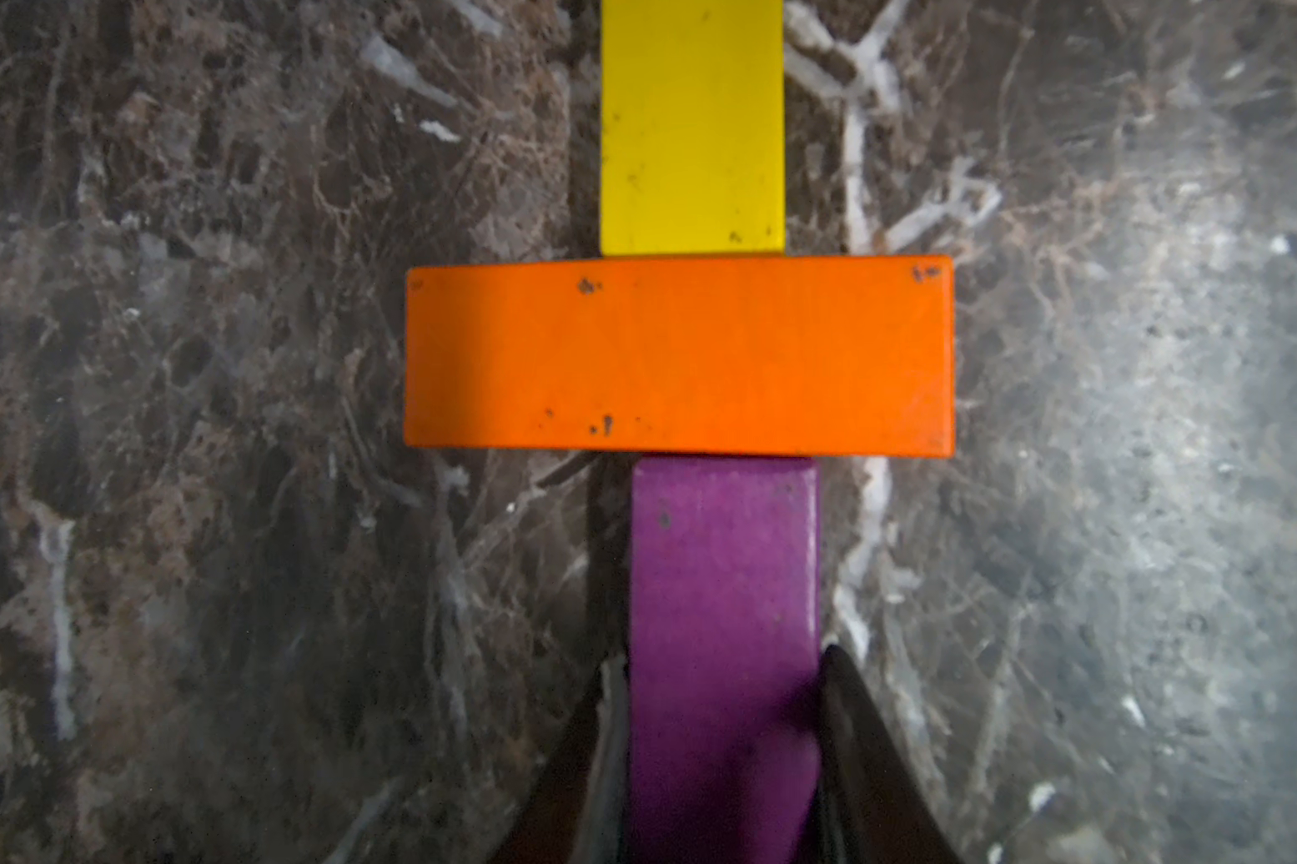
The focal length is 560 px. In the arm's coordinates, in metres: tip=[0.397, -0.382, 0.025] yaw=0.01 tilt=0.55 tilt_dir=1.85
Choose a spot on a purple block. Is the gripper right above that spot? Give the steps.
Purple block: pixel (726, 514)
Where the gripper would land: (710, 672)
Error right in the image ~ 0.003 m
Error up in the image ~ 0.027 m
Image right, in the arm's axes = (cos(yaw), sin(yaw)) = (cos(0.01), sin(0.01)) = (1.000, 0.010)
Image up, in the arm's axes = (-sin(yaw), cos(yaw)) = (-0.010, 1.000)
Move = error right * image right + error up * image up = 0.003 * (1.000, 0.010) + 0.027 * (-0.010, 1.000) = (0.003, 0.027) m
Target = tip + move = (0.397, -0.382) + (0.003, 0.027) = (0.400, -0.355) m
Length of the move = sqrt(0.003**2 + 0.027**2) = 0.027 m
Lined up (within 0.02 m)? 0.027 >= 0.02, so no
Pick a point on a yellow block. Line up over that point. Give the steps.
Yellow block: pixel (693, 59)
Where the gripper would land: (710, 672)
Error right in the image ~ -0.001 m
Error up in the image ~ 0.094 m
Image right, in the arm's axes = (cos(yaw), sin(yaw)) = (cos(0.01), sin(0.01)) = (1.000, 0.010)
Image up, in the arm's axes = (-sin(yaw), cos(yaw)) = (-0.010, 1.000)
Move = error right * image right + error up * image up = -0.001 * (1.000, 0.010) + 0.094 * (-0.010, 1.000) = (-0.002, 0.094) m
Target = tip + move = (0.397, -0.382) + (-0.002, 0.094) = (0.395, -0.288) m
Length of the move = sqrt((-0.002)**2 + 0.094**2) = 0.094 m
Already lined up (within 0.02 m)? 0.094 >= 0.02, so no
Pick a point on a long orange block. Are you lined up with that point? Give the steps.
Long orange block: pixel (765, 354)
Where the gripper would land: (710, 672)
Error right in the image ~ 0.009 m
Error up in the image ~ 0.050 m
Image right, in the arm's axes = (cos(yaw), sin(yaw)) = (cos(0.01), sin(0.01)) = (1.000, 0.010)
Image up, in the arm's axes = (-sin(yaw), cos(yaw)) = (-0.010, 1.000)
Move = error right * image right + error up * image up = 0.009 * (1.000, 0.010) + 0.050 * (-0.010, 1.000) = (0.008, 0.050) m
Target = tip + move = (0.397, -0.382) + (0.008, 0.050) = (0.405, -0.332) m
Length of the move = sqrt(0.008**2 + 0.050**2) = 0.051 m
Lined up (within 0.02 m)? 0.051 >= 0.02, so no
